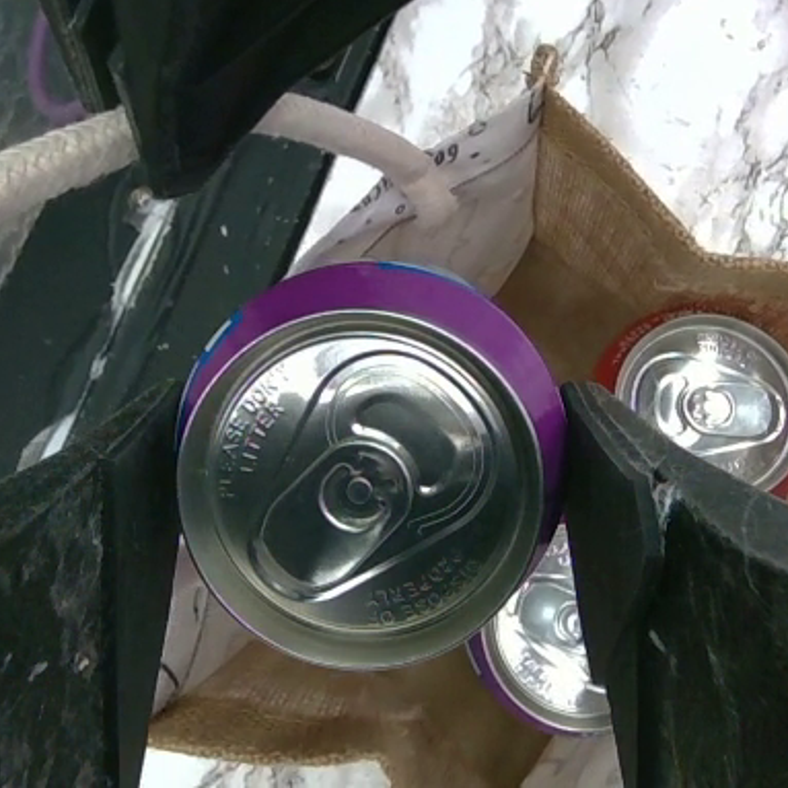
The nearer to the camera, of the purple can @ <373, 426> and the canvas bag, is the purple can.
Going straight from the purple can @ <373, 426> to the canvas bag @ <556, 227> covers 212mm.
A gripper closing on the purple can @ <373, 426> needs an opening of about 57mm.
